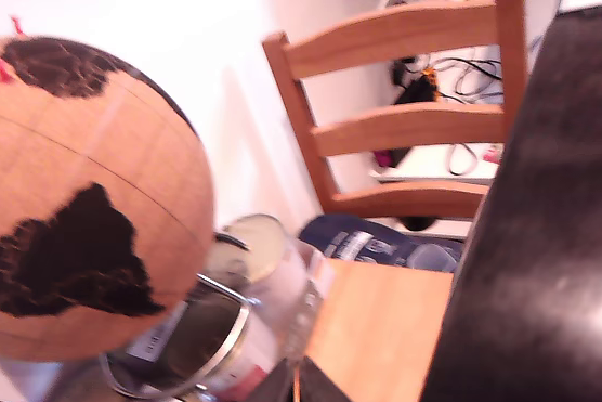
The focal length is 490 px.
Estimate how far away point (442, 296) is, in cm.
59.1
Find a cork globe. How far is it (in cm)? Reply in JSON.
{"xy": [55, 201], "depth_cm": 30.9}
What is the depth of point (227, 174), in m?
0.834
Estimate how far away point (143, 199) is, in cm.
34.4
